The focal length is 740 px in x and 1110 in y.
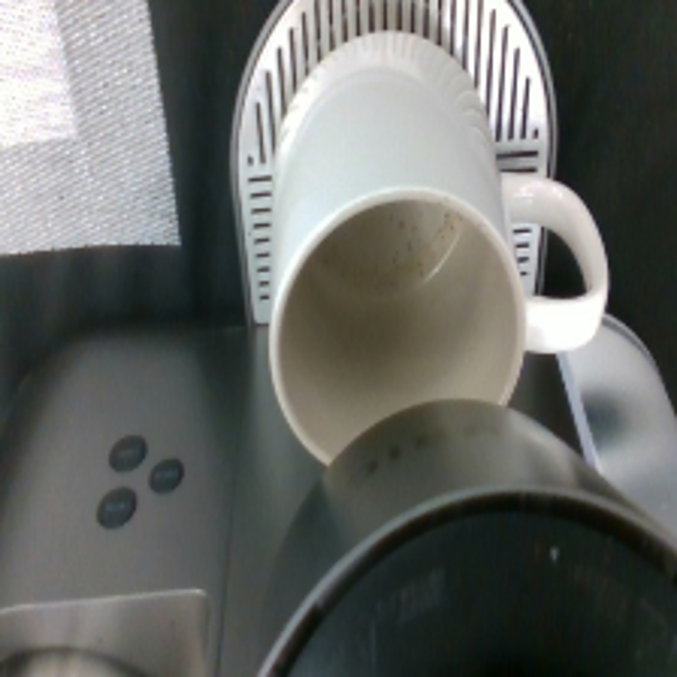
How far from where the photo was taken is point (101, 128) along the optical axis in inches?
14.12

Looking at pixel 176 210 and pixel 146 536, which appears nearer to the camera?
pixel 146 536

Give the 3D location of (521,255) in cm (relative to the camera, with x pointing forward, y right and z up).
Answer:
(36.4, 8.4, 2.8)

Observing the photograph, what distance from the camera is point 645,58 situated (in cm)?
34.9

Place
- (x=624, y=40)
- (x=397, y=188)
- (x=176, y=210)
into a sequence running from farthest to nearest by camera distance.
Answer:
(x=176, y=210) > (x=624, y=40) > (x=397, y=188)

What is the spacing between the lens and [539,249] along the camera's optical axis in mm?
364

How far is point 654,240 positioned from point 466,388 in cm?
14.7

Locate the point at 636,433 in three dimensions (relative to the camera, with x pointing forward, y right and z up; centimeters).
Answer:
(39.0, 14.9, -3.3)

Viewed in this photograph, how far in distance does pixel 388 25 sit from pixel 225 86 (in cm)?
8.3

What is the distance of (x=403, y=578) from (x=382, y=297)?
0.769 feet

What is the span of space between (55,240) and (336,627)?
11.91 inches

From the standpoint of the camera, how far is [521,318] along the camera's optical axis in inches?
10.65

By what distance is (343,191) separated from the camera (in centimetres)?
25.6

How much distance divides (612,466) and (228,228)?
21.8cm

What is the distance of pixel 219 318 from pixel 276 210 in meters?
0.09

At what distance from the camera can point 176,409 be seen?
35.1 cm

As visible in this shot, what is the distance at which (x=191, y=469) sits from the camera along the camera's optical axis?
0.33 m

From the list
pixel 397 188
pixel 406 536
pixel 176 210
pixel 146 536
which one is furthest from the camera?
pixel 176 210

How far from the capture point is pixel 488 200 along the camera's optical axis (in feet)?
0.87

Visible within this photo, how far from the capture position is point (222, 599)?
0.950ft

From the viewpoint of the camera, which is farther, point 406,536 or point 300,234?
point 300,234

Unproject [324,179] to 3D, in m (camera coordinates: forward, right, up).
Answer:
(0.269, -0.009, 0.039)

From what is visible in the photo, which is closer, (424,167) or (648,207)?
(424,167)
